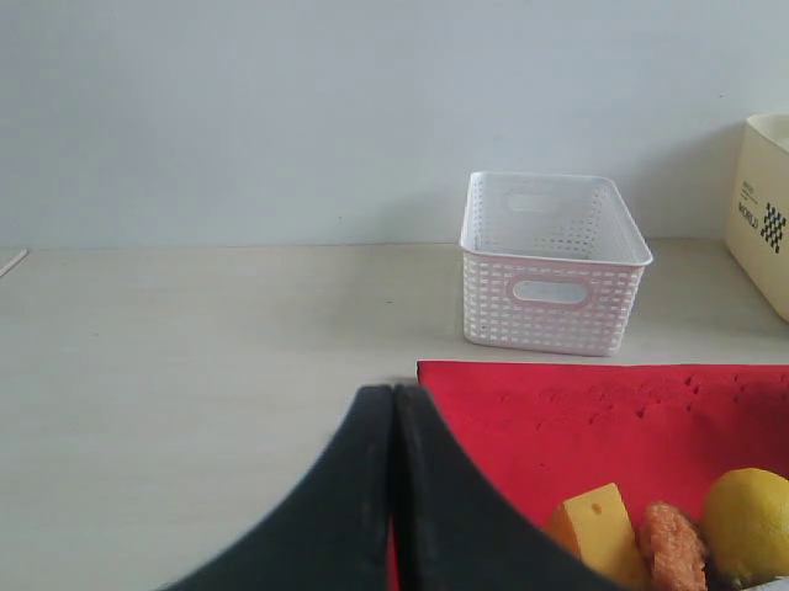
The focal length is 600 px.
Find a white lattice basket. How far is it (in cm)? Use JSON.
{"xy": [533, 264], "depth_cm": 47.4}
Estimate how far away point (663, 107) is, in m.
0.65
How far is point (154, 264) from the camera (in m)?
0.67
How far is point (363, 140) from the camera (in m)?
0.66
